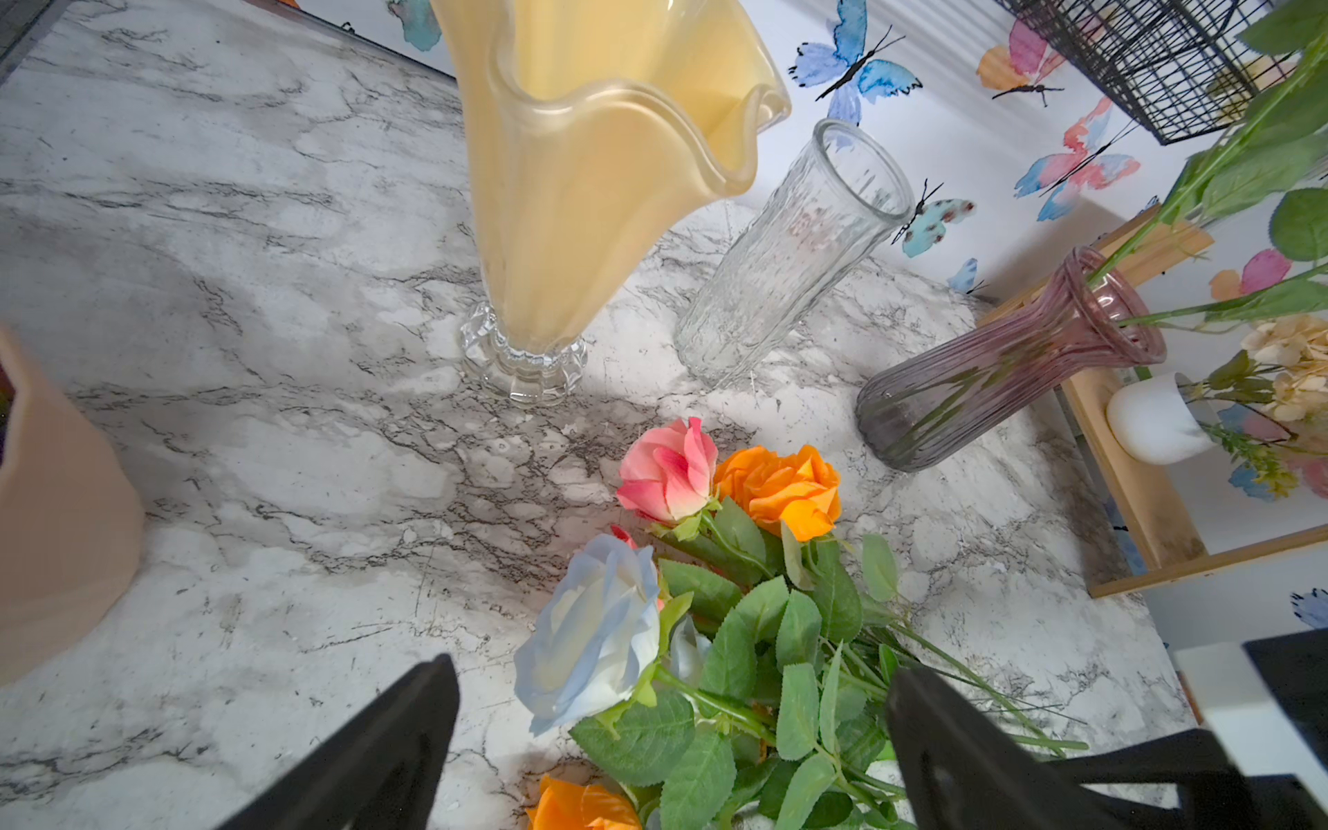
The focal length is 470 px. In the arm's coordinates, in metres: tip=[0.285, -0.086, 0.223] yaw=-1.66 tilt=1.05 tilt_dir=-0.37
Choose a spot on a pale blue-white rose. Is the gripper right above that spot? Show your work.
Pale blue-white rose: at (592, 644)
Where the gripper would land: (553, 695)
Gap right in the picture ≈ 0.012 m
Gap up in the picture ≈ 0.016 m
Picture right, in the arm's axes = (cos(yaw), sin(yaw)) = (cos(-1.66), sin(-1.66)) = (-0.089, -0.996)
Picture up, in the arm's axes = (-sin(yaw), cos(yaw)) = (0.996, -0.089)
Move = gap right · picture right + gap up · picture up = 0.012 · (-0.089, -0.996) + 0.016 · (0.996, -0.089) = (0.015, -0.013) m
New position = tip + move = (0.285, -0.086) + (0.015, -0.013) = (0.300, -0.099) m
Distance to move = √(0.015² + (-0.013)²) = 0.01985 m
Lined up (within 0.02 m)? 0.01985 < 0.02, so yes
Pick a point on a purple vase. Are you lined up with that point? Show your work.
Purple vase: at (934, 402)
Where the gripper would land: (553, 695)
Gap right in the picture ≈ 0.313 m
Gap up in the picture ≈ 0.213 m
Picture right, in the arm's axes = (cos(yaw), sin(yaw)) = (cos(-1.66), sin(-1.66)) = (-0.089, -0.996)
Picture up, in the arm's axes = (-sin(yaw), cos(yaw)) = (0.996, -0.089)
Move = gap right · picture right + gap up · picture up = 0.313 · (-0.089, -0.996) + 0.213 · (0.996, -0.089) = (0.184, -0.331) m
New position = tip + move = (0.285, -0.086) + (0.184, -0.331) = (0.469, -0.417) m
Distance to move = √(0.184² + (-0.331)²) = 0.379 m
Lined up (within 0.02 m)? 0.379 ≥ 0.02, so no
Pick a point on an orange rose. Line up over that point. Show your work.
Orange rose: at (560, 797)
Where the gripper would land: (553, 695)
Gap right in the picture ≈ 0.025 m
Gap up in the picture ≈ -0.039 m
Picture right, in the arm's axes = (cos(yaw), sin(yaw)) = (cos(-1.66), sin(-1.66)) = (-0.089, -0.996)
Picture up, in the arm's axes = (-sin(yaw), cos(yaw)) = (0.996, -0.089)
Move = gap right · picture right + gap up · picture up = 0.025 · (-0.089, -0.996) + (-0.039) · (0.996, -0.089) = (-0.041, -0.021) m
New position = tip + move = (0.285, -0.086) + (-0.041, -0.021) = (0.244, -0.107) m
Distance to move = √((-0.041)² + (-0.021)²) = 0.046 m
Lined up before the move (within 0.02 m)? 0.046 ≥ 0.02, so no
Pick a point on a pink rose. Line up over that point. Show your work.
Pink rose: at (671, 459)
Where the gripper would land: (553, 695)
Gap right in the picture ≈ 0.058 m
Gap up in the picture ≈ 0.109 m
Picture right, in the arm's axes = (cos(yaw), sin(yaw)) = (cos(-1.66), sin(-1.66)) = (-0.089, -0.996)
Picture up, in the arm's axes = (-sin(yaw), cos(yaw)) = (0.996, -0.089)
Move = gap right · picture right + gap up · picture up = 0.058 · (-0.089, -0.996) + 0.109 · (0.996, -0.089) = (0.103, -0.067) m
New position = tip + move = (0.285, -0.086) + (0.103, -0.067) = (0.388, -0.153) m
Distance to move = √(0.103² + (-0.067)²) = 0.123 m
Lined up before the move (within 0.02 m)? 0.123 ≥ 0.02, so no
